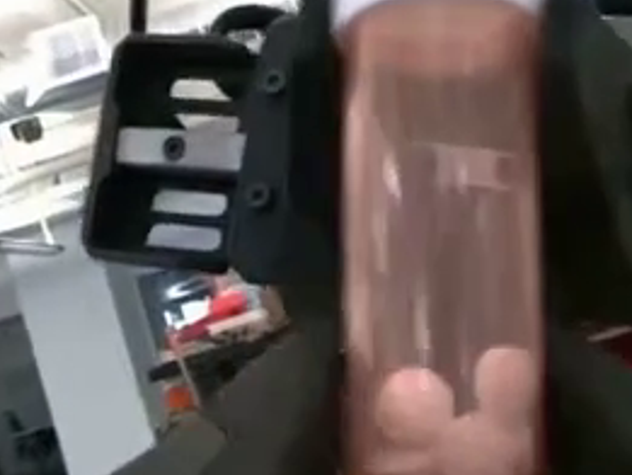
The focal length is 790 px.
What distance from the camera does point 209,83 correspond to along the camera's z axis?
208 millimetres

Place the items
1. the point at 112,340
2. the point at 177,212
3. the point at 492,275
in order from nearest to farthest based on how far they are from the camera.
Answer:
the point at 492,275 < the point at 177,212 < the point at 112,340

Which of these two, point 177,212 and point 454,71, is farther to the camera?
point 177,212

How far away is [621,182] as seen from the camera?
0.11 meters

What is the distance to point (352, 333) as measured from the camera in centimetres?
9.5

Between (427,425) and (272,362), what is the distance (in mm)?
18

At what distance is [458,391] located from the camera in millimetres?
87

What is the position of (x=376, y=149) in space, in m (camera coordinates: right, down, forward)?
(0.008, -0.011, 0.097)

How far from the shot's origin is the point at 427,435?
3.36 inches

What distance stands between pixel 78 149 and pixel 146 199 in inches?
189.35

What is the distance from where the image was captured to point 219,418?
73mm

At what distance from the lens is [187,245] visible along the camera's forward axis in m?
0.20

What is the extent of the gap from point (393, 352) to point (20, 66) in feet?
14.62

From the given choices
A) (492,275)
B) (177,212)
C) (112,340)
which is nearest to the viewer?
(492,275)

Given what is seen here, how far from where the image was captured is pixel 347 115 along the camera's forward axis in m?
0.10

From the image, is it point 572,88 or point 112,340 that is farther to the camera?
point 112,340

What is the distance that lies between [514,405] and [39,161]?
4.94 m

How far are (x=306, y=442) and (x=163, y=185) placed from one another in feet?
0.44

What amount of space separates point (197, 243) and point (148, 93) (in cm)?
3.9

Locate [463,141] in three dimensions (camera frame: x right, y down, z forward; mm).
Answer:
(18, -12, 95)

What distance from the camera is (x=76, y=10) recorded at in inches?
159.76

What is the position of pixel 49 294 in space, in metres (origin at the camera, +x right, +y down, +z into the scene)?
(-1.679, 0.355, 5.032)
